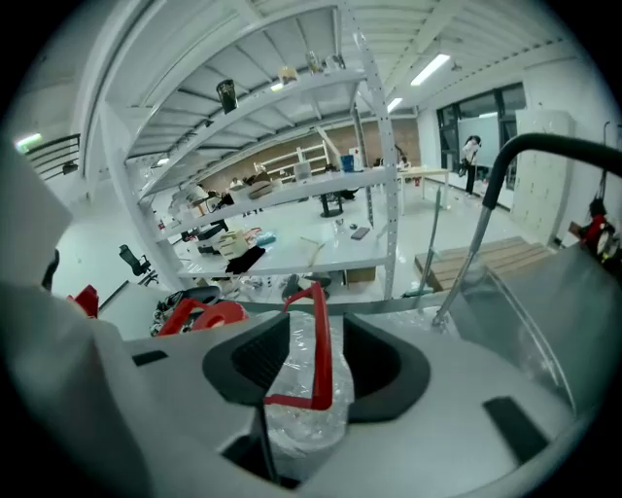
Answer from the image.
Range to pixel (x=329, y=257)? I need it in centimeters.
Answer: 85.0 cm.
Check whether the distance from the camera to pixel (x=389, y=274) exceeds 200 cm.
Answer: Nope.
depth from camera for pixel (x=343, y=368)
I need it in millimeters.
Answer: Approximately 453 mm.
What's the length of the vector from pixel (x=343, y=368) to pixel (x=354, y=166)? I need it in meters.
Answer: That's roughly 0.979 m.
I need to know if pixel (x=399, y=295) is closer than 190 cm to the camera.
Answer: Yep.
